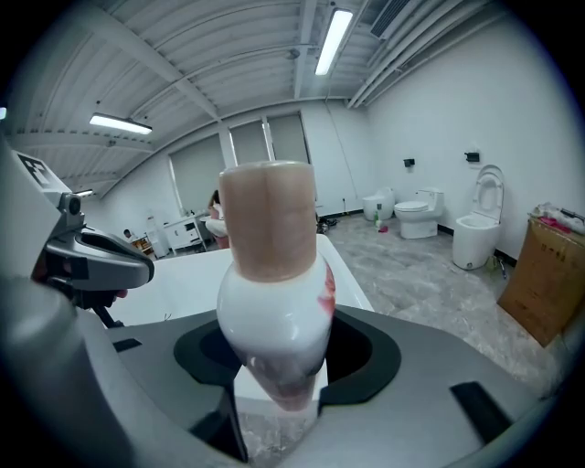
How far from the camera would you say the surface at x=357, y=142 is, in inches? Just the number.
97.4
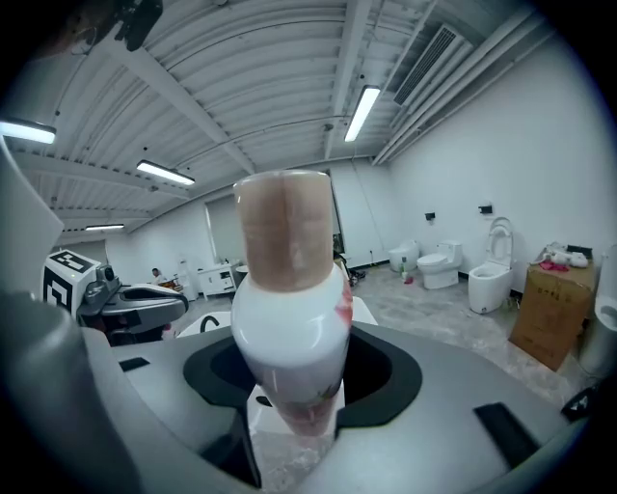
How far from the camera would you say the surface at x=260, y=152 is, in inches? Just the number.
95.1
